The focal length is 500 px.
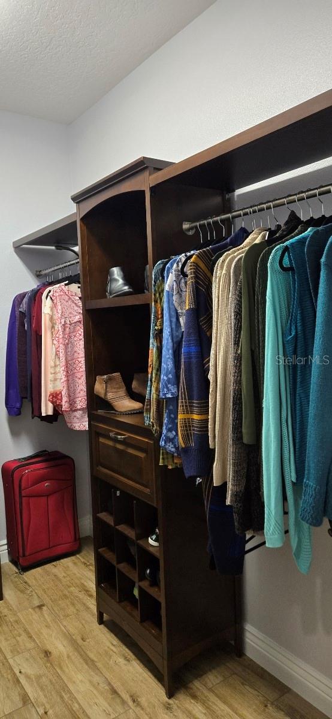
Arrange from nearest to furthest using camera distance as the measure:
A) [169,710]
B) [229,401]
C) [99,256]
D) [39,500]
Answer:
[229,401] → [169,710] → [99,256] → [39,500]

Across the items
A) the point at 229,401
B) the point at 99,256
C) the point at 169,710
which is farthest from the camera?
the point at 99,256

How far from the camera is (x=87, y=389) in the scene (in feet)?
7.18

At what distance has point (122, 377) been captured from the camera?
2.29m

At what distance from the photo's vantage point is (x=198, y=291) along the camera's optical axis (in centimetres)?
151

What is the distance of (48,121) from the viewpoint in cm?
314

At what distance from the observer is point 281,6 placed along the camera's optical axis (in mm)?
1697

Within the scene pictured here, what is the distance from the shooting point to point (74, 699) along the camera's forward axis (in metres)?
1.85

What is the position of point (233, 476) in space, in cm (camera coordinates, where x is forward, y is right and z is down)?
(130, 17, 30)

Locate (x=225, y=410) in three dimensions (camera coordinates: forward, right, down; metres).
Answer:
(1.39, 0.16, 0.14)

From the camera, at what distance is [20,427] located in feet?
10.1

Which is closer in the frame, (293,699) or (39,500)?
(293,699)

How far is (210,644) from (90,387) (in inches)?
44.7

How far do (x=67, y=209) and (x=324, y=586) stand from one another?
103 inches

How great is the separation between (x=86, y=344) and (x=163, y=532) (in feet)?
2.79

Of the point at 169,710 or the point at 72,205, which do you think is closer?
the point at 169,710

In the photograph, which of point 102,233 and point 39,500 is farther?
point 39,500

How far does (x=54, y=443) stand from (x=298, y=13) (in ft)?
8.45

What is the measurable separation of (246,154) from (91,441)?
4.36 ft

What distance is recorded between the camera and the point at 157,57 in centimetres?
236

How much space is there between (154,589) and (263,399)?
3.53ft

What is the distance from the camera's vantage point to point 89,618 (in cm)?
238

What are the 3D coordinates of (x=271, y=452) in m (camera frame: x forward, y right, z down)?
(1.20, 0.25, 0.22)
